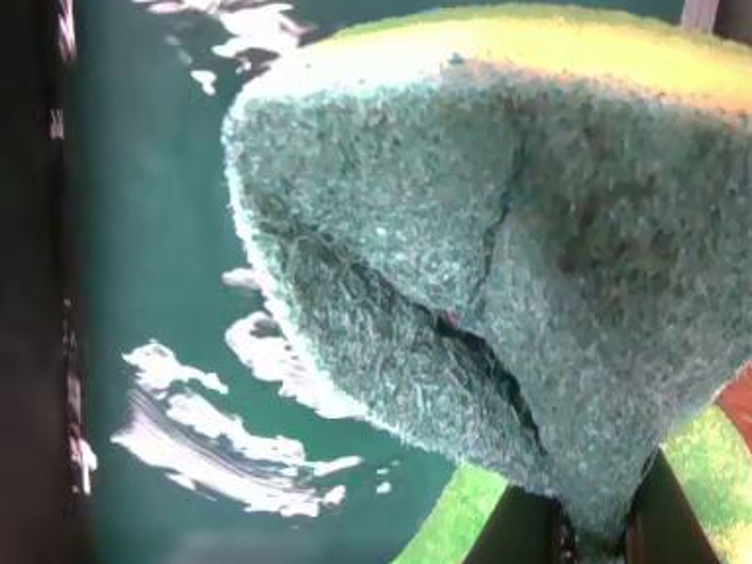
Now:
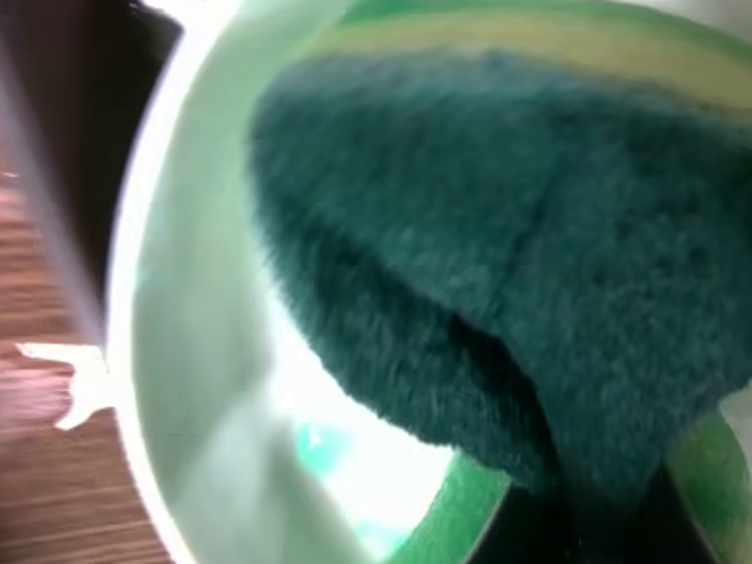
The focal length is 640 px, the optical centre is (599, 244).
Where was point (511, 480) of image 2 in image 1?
on the gripper
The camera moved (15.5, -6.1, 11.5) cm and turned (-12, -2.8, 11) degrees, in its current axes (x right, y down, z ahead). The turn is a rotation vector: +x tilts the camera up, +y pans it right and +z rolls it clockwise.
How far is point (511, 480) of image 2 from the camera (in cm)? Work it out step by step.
Same point in image 1: it moves with the camera, so can't triangulate
Depth by eye ≈ 7.6 cm
